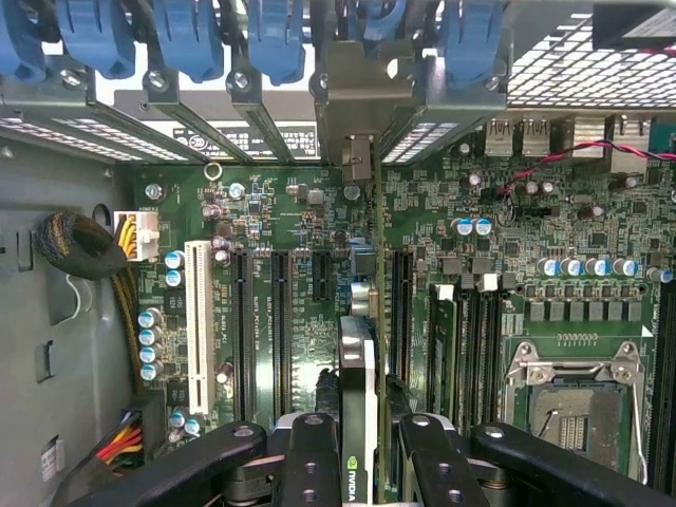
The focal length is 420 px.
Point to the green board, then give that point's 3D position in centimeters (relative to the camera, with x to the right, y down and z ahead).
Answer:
(317, 211), at (-1.0, -2.4, 21.2)

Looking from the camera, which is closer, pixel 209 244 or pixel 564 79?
pixel 564 79

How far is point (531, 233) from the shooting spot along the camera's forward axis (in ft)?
0.704

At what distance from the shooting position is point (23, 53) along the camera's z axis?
3.54 inches

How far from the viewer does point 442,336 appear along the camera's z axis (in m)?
0.216

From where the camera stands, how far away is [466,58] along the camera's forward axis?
9.0 cm

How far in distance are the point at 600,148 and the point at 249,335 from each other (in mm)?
188

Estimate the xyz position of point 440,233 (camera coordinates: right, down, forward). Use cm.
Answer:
(5.3, -1.3, 21.4)

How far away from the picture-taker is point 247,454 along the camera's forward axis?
0.307 feet

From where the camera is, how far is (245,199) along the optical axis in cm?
21.0

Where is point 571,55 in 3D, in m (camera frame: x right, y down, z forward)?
(0.068, -0.059, 0.120)

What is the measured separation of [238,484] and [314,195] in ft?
0.475

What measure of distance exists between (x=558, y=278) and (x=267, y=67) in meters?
0.190

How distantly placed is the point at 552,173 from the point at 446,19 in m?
0.151

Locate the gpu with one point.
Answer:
(356, 358)

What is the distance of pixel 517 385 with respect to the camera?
0.220 meters

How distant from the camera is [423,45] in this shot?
0.325 ft

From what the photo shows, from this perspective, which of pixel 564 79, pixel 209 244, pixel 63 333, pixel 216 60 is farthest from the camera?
pixel 209 244

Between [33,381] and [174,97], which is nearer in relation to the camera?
[174,97]
